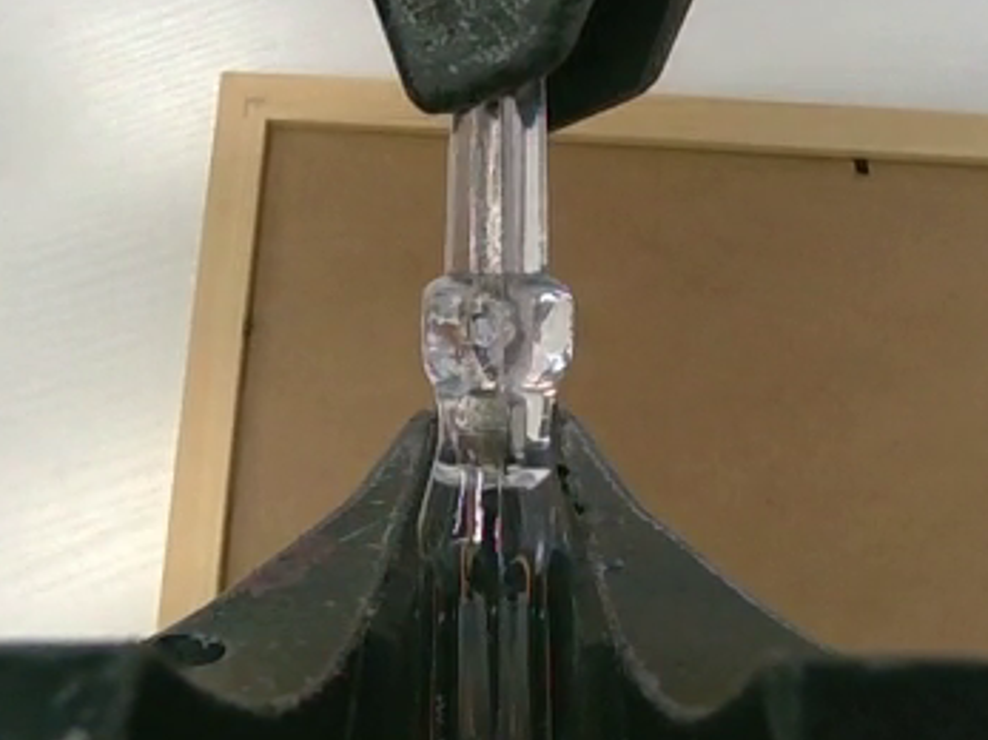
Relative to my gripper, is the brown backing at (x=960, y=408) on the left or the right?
right

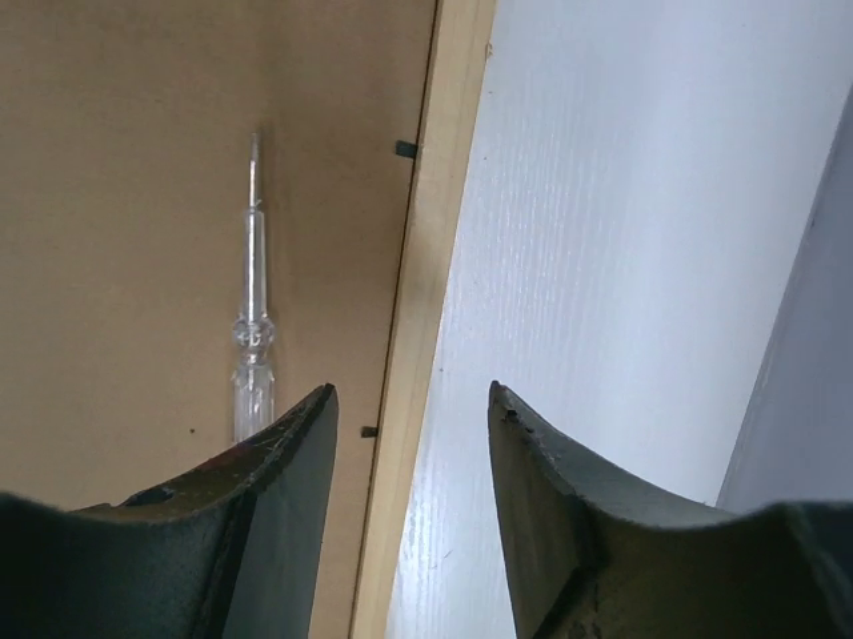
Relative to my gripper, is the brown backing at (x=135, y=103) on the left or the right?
left

